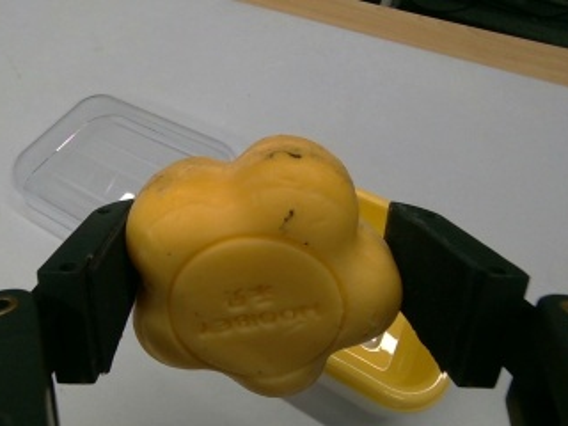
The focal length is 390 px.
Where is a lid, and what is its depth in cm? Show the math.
Position in the image: (110, 160)
Endpoints: (20, 194), (172, 121)
Apparent size = sqrt((172 - 20)^2 + (194 - 121)^2) = 169 px
Real size ≈ 11.5 cm
Distance = focal length * real size / apparent size = 390 * 11.5 / 169 = 26.5 cm
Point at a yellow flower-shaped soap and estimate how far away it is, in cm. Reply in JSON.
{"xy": [261, 267], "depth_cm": 7.2}
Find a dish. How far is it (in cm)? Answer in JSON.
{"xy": [386, 373], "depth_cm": 17.0}
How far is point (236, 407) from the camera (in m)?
0.181
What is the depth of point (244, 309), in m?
0.075
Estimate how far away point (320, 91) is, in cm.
29.9
